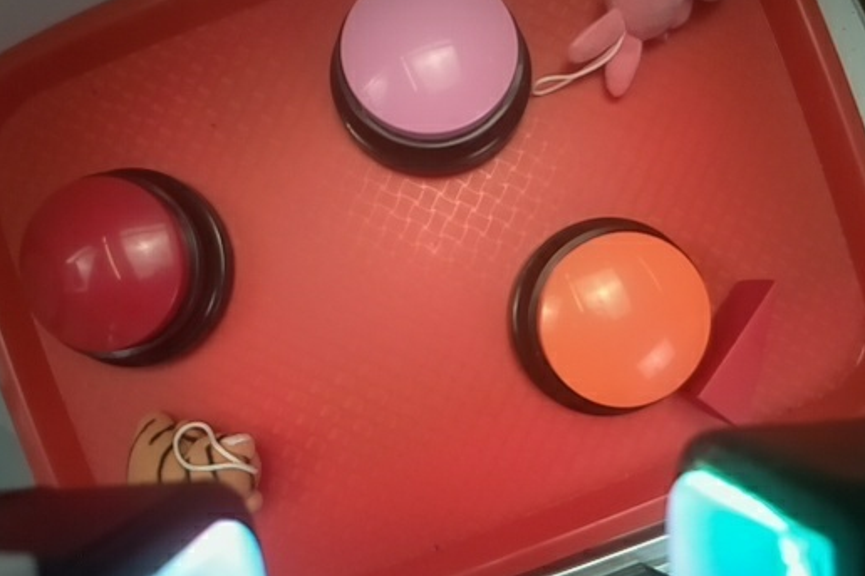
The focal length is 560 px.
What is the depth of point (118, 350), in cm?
22.1
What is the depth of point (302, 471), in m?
0.25
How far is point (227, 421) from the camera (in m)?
0.25
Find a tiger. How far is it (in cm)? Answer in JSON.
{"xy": [195, 452], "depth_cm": 21.9}
